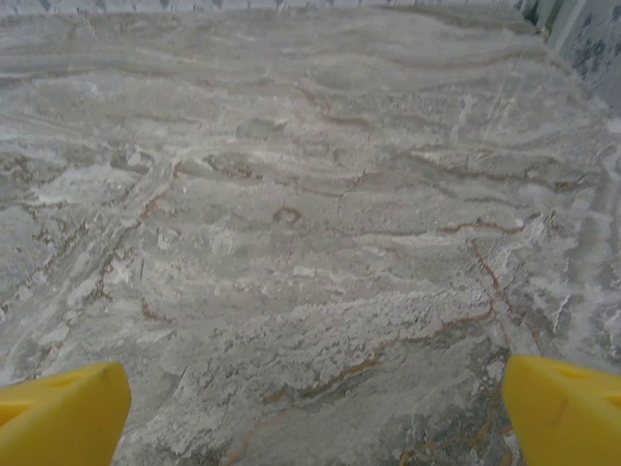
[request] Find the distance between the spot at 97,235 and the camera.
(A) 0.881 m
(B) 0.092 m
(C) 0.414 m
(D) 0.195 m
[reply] D
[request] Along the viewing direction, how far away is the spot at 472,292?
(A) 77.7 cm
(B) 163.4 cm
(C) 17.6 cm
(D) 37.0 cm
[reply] C
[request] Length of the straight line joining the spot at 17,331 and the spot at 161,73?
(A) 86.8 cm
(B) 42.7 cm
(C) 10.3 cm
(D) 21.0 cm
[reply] D
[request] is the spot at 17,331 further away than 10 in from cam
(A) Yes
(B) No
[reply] B
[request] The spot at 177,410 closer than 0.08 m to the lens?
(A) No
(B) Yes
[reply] A
